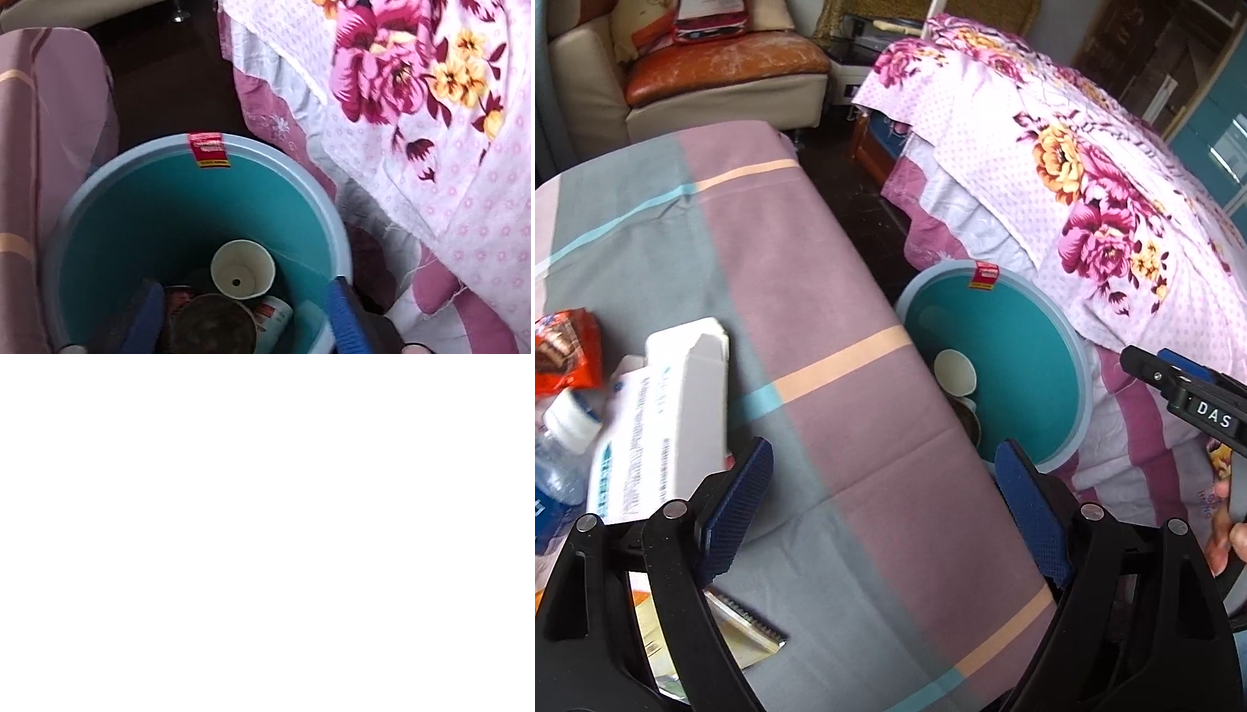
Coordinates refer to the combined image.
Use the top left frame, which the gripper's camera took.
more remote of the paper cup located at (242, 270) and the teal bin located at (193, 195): The paper cup.
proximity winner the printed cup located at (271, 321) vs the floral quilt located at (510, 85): The floral quilt.
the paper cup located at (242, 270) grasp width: 7.7cm.
